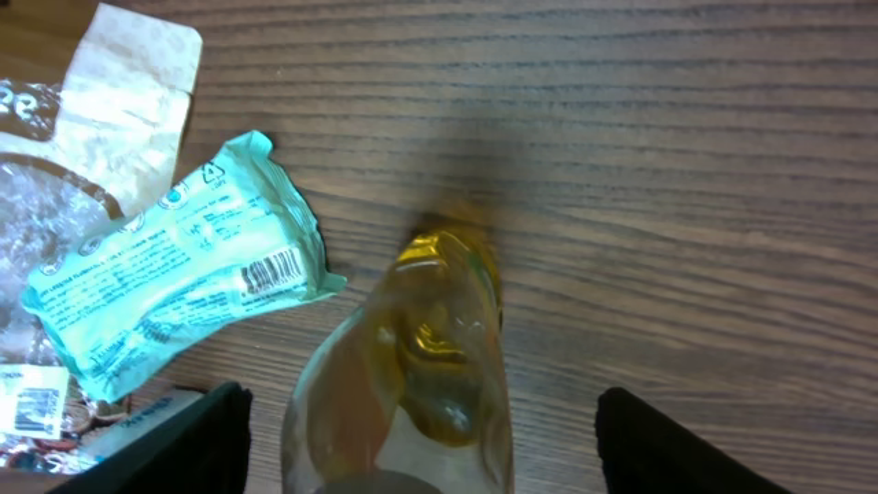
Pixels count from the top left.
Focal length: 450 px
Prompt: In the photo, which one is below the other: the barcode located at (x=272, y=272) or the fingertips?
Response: the fingertips

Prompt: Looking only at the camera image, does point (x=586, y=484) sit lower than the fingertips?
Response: yes

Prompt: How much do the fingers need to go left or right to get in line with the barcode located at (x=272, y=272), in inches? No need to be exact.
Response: 3 inches to the left

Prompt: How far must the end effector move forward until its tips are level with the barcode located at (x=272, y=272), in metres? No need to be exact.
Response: 0.09 metres

